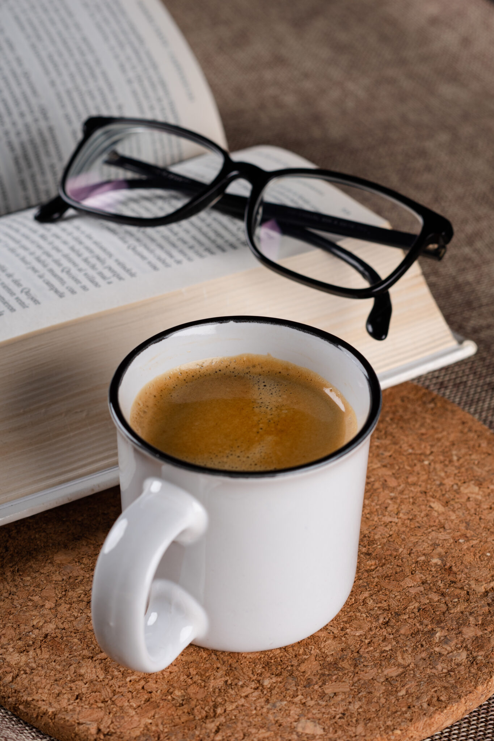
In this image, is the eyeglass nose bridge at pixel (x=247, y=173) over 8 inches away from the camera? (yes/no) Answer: yes
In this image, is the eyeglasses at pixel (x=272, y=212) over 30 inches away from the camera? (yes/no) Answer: no
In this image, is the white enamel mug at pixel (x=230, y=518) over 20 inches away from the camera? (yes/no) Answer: no
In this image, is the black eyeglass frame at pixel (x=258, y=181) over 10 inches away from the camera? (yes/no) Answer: yes
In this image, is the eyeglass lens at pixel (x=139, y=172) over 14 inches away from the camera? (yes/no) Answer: yes
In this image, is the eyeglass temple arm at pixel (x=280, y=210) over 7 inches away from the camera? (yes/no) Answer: yes
